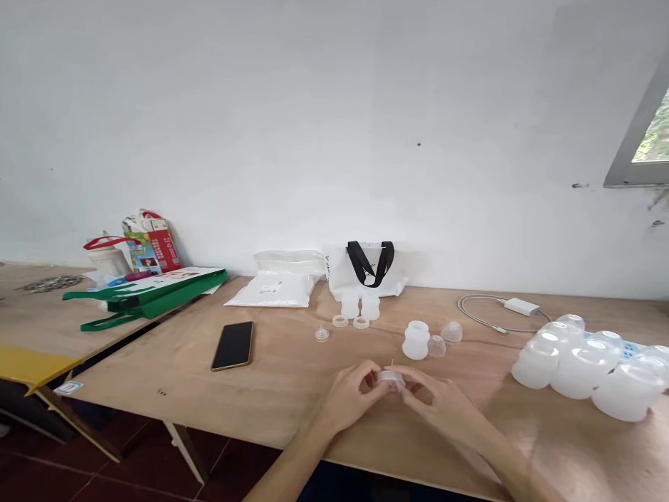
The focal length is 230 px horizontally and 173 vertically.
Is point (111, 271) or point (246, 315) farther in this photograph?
point (111, 271)

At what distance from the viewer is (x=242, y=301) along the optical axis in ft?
2.355

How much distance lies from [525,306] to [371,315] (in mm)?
443

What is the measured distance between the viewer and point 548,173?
619 mm

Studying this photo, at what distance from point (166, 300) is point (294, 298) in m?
0.417

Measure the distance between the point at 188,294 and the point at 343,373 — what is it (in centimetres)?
67.4

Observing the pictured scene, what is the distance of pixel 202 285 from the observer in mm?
837

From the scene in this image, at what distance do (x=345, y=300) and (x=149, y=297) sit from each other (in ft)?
1.922

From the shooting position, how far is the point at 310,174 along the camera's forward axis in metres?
0.697

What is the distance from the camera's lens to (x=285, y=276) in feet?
2.753

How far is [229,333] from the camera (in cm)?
58.5

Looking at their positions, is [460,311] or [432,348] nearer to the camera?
[432,348]

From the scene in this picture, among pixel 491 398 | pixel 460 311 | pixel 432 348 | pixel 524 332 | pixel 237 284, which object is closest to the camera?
pixel 491 398

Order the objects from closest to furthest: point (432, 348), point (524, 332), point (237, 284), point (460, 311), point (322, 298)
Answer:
point (432, 348) < point (524, 332) < point (460, 311) < point (322, 298) < point (237, 284)

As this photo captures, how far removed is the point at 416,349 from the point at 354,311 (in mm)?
203

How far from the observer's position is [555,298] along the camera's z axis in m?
0.749

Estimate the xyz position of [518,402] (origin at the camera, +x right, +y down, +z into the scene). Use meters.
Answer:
(0.311, 0.338, 0.383)

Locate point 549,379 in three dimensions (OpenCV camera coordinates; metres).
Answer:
(0.375, 0.296, 0.397)

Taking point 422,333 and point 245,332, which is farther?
point 245,332

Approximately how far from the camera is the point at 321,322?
0.632m

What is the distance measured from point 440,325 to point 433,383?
0.310m

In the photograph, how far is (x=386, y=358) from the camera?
0.492m

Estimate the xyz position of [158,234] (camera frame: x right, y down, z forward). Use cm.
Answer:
(-69.3, -8.5, 88.2)
